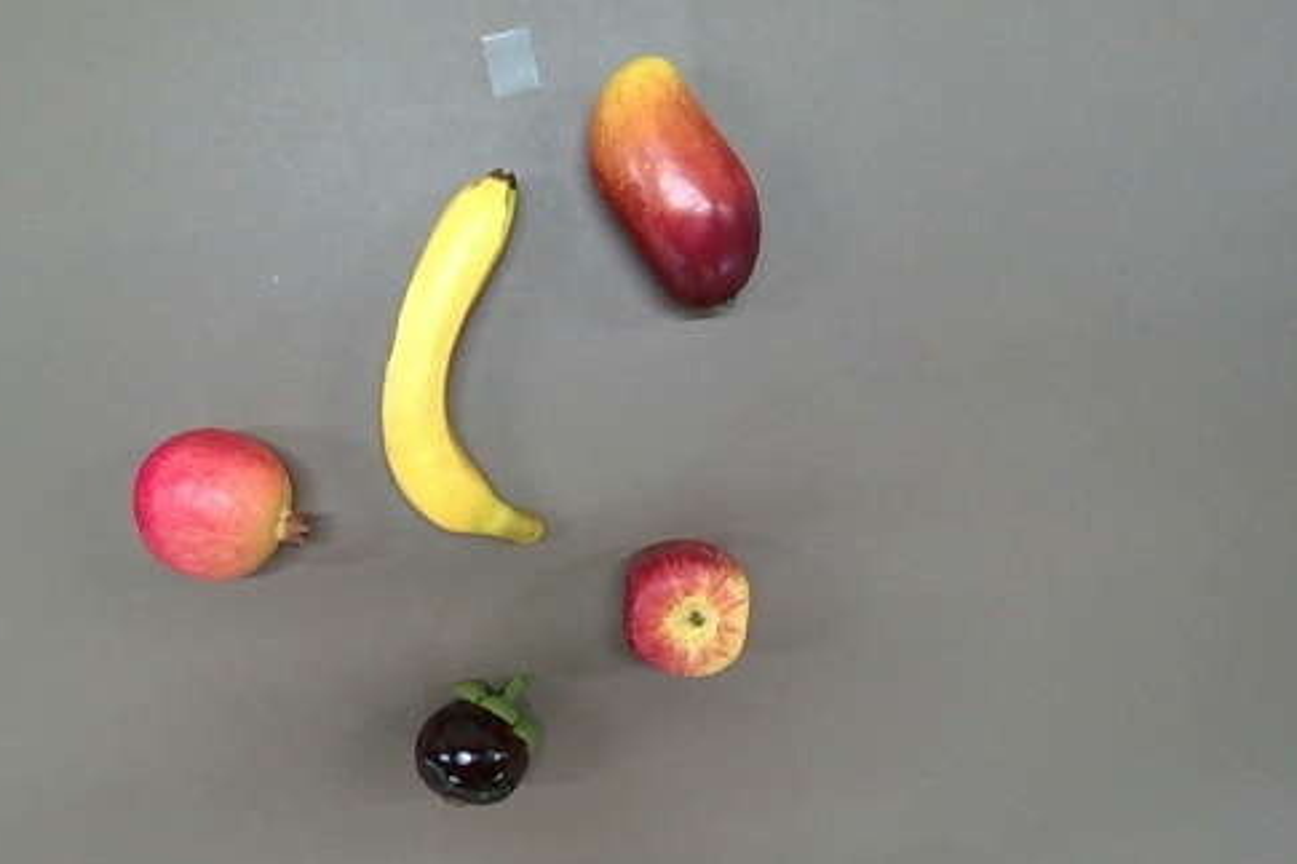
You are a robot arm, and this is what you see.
Sweeping across the picture rightward, which of the apple seen at (688, 589) or the banana seen at (439, 477) gets touched last?
[A] the banana
[B] the apple
B
Which half of a non-mirrored copy of this photo contains the banana seen at (439, 477), left or right?
[A] left
[B] right
A
If the dark purple round fruit seen at (469, 752) were knocked directly away from the apple seen at (688, 589), would it slide toward the right or left edge of the picture?
[A] left
[B] right
A
If the oblong red-yellow mango-like fruit seen at (669, 177) and the dark purple round fruit seen at (469, 752) were packed into a tray keeping their left-to-right order from the photo, which end would the oblong red-yellow mango-like fruit seen at (669, 177) go in, right or left?
[A] left
[B] right
B
